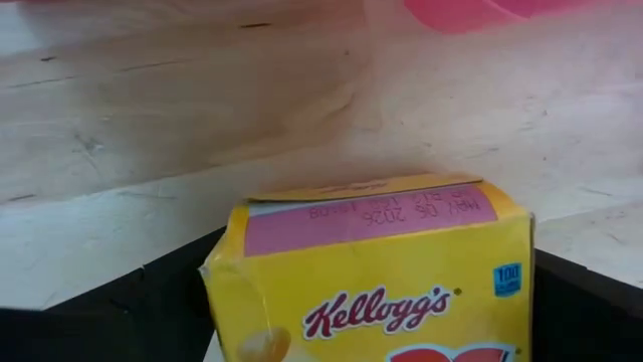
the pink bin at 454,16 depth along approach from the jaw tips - 0.9 centimeters
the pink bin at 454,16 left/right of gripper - right
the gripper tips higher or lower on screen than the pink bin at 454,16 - lower
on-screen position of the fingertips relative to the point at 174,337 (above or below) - above
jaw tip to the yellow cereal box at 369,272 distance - 4.1 centimeters
